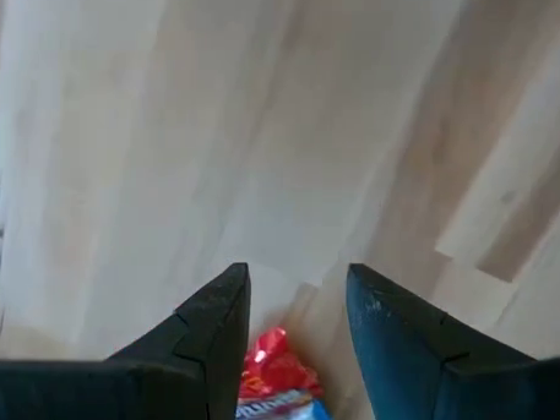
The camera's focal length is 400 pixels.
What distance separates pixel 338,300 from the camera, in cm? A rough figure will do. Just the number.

23

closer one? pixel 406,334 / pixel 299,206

pixel 406,334

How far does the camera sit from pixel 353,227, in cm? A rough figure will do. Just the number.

22

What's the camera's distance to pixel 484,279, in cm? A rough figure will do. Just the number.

21

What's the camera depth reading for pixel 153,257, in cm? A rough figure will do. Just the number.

24

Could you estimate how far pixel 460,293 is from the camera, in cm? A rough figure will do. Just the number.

22

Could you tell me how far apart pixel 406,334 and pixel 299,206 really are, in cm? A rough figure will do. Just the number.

15

